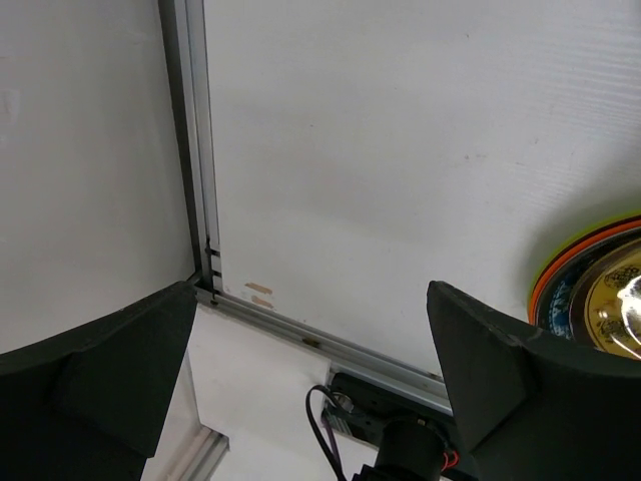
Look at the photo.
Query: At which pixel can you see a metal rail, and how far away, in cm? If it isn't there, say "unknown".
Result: (300, 336), 41 cm
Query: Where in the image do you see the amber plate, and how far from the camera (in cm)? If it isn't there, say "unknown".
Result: (613, 314), 24 cm
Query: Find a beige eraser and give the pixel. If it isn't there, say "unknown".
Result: unknown
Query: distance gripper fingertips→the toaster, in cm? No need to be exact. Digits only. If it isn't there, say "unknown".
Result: unknown
